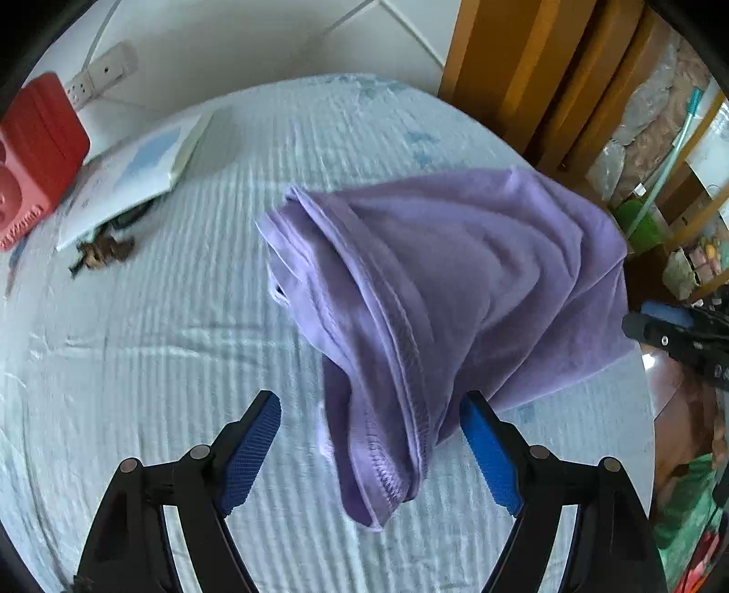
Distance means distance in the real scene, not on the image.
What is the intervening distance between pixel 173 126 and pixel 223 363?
1.178 feet

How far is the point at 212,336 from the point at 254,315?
3.1cm

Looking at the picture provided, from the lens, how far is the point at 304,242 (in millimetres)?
139

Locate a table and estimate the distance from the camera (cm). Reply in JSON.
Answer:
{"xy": [136, 365], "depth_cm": 14.6}

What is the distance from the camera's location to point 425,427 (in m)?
0.113

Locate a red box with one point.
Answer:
(41,151)

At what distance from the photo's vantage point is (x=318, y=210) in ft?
0.457

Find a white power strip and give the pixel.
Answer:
[100,73]

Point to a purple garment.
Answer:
[455,283]

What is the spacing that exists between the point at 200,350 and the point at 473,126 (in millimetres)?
367

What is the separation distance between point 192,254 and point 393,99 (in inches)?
11.85

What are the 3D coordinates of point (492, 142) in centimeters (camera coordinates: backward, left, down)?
(-26.0, -14.6, -20.6)

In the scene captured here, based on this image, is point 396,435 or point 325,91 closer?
point 396,435

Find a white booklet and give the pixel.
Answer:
(136, 173)

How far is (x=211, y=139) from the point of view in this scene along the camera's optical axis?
23.3cm

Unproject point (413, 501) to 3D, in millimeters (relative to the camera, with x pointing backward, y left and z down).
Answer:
(-133, -25, 104)

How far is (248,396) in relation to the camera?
148 mm

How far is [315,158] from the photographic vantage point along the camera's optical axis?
22.0 cm

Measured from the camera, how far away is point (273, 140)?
9.10 inches

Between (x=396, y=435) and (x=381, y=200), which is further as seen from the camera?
(x=381, y=200)

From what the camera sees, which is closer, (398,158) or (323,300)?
(323,300)

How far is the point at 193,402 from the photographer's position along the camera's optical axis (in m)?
0.143
